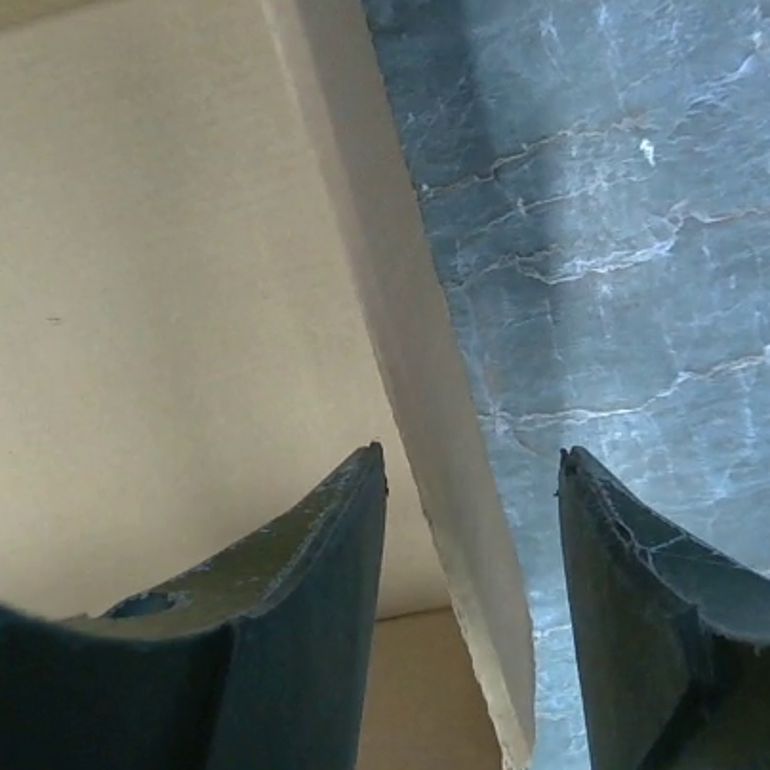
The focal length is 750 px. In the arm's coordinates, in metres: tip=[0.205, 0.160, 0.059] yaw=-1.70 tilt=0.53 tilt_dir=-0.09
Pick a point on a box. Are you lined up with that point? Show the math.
Box: at (157, 294)
Where the gripper would land: (475, 393)
Gap right in the picture ~ -0.081 m
Gap up in the picture ~ 0.023 m
Picture right, in the arm's axes = (cos(yaw), sin(yaw)) = (cos(-1.70), sin(-1.70)) = (-0.129, -0.992)
Picture up, in the arm's axes = (-sin(yaw), cos(yaw)) = (0.992, -0.129)
Move = gap right * picture right + gap up * picture up = -0.081 * (-0.129, -0.992) + 0.023 * (0.992, -0.129) = (0.033, 0.077) m
Target = tip + move = (0.205, 0.160) + (0.033, 0.077) = (0.238, 0.237) m
Distance to move = sqrt(0.033**2 + 0.077**2) = 0.084 m
Lined up (within 0.02 m)? 0.084 >= 0.02, so no
